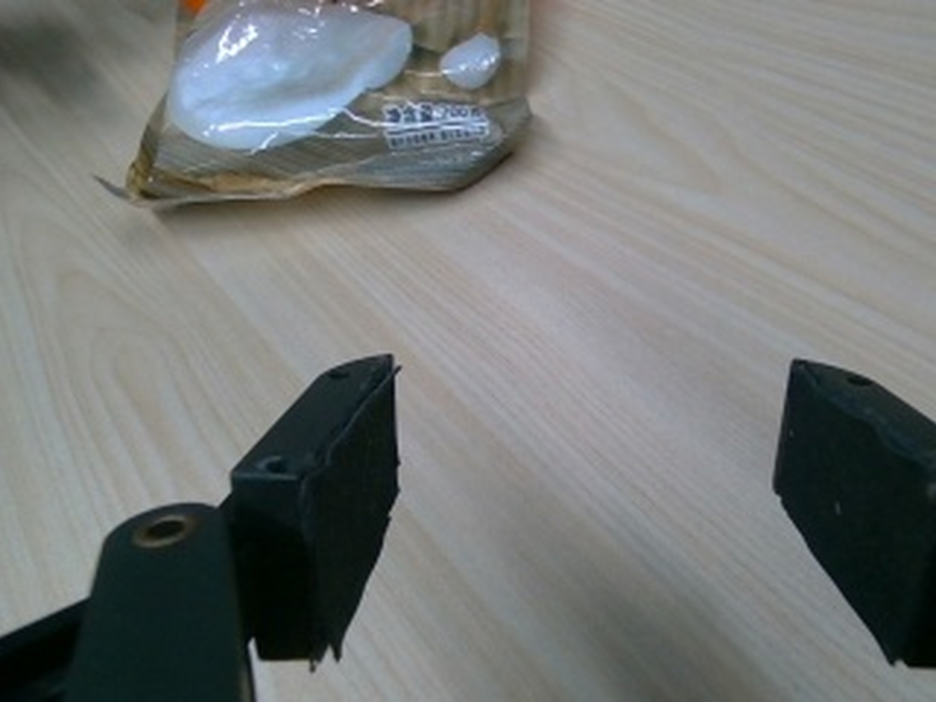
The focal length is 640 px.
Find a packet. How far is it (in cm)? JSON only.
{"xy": [346, 92], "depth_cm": 21.3}
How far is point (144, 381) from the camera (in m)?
0.186
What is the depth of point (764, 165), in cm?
19.8
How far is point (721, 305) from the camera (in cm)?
17.1
